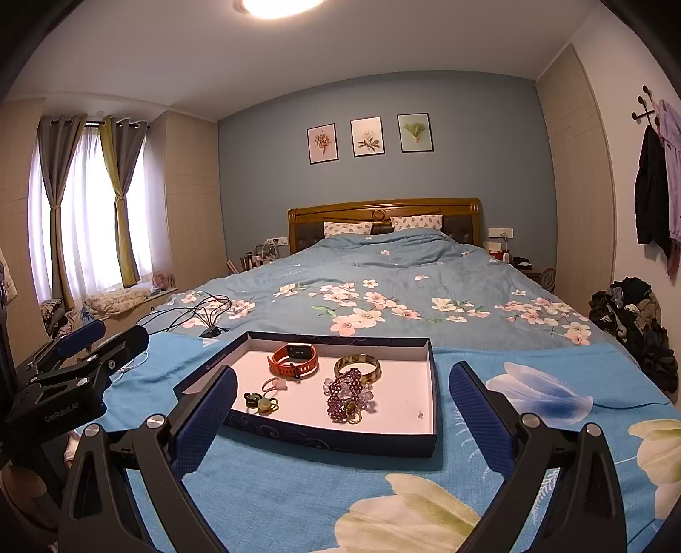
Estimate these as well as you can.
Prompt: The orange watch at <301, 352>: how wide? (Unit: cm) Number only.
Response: 7.0

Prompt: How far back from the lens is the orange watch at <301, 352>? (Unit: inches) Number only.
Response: 14.9

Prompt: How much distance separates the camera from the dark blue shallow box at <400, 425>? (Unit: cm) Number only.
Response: 23.7

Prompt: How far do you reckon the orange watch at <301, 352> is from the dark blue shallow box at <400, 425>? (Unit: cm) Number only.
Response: 19.1

